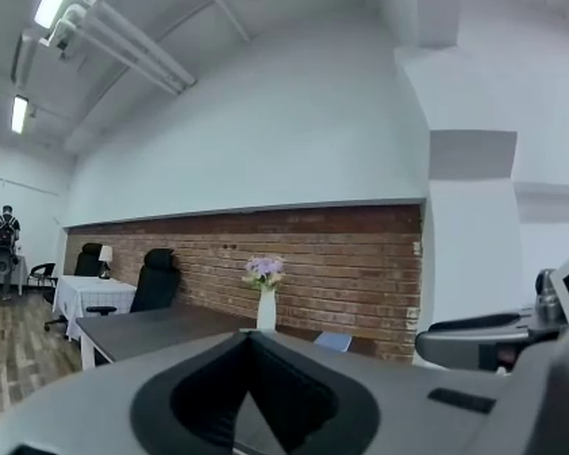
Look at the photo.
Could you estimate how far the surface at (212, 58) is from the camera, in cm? about 158.9 cm
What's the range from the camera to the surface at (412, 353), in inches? about 32.3 in
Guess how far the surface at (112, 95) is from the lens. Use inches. about 69.6 in
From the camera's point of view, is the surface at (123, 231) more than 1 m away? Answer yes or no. yes
